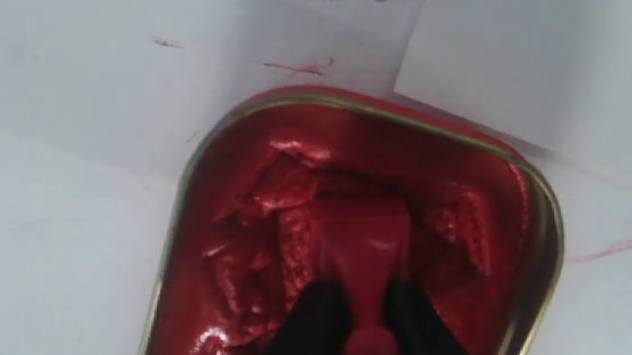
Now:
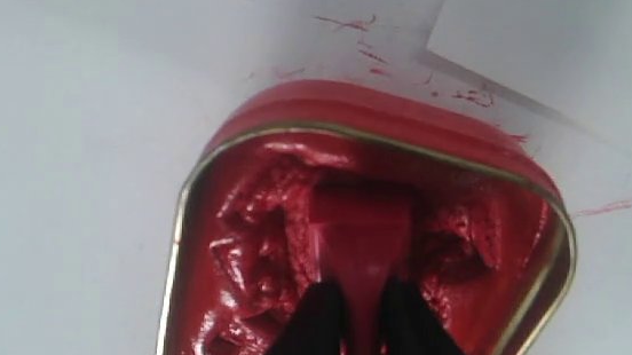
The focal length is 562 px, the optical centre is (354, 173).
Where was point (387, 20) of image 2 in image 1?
[347, 62]
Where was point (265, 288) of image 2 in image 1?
moved
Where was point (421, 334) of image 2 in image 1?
on the gripper
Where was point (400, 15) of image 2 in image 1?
[361, 55]
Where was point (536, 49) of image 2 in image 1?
[519, 83]
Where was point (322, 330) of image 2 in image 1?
on the gripper
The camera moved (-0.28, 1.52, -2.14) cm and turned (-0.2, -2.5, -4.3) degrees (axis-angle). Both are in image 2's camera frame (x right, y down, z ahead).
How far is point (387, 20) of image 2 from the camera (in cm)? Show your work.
In image 1: (347, 62)
Lens distortion: small
Corrected for the turn = (347, 62) rotated by (0.2, 2.5, 4.3) degrees = (380, 61)
Parallax in y = 61 - 20 = 41 px
Pixels from centre = 61 - 173 = -112 px
Depth = (focal length · move down - pixels from centre · move ahead) / parallax = (562 · 1.52 - (-112) · (-2.14)) / 41 = (854.24 - 239.68) / 41 = 614.56 / 41 = 15.0 cm
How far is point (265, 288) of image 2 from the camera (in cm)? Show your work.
In image 1: it moved, so can't triangulate
Depth by eye ≈ 13.3 cm
